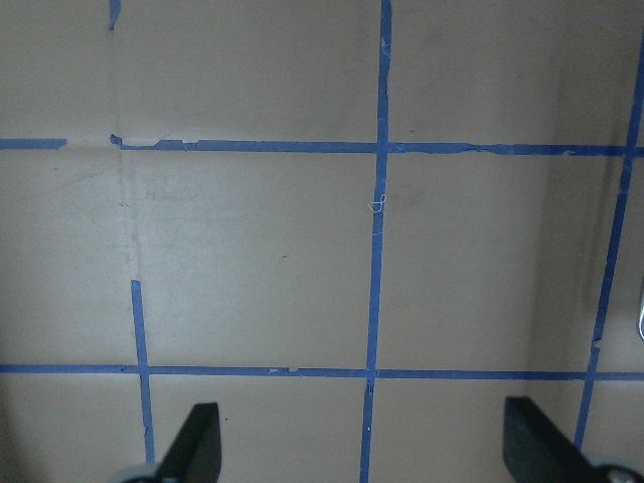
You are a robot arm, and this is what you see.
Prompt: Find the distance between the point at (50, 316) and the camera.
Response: Roughly 492 millimeters.

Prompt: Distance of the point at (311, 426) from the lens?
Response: Looks like 523 millimeters.

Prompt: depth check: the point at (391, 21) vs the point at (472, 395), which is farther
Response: It's the point at (472, 395).

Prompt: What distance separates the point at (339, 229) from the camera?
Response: The point at (339, 229) sits about 468 millimeters away.

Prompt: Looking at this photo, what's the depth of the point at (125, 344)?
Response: Roughly 500 millimeters.

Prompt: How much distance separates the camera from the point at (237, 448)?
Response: 531 millimeters.

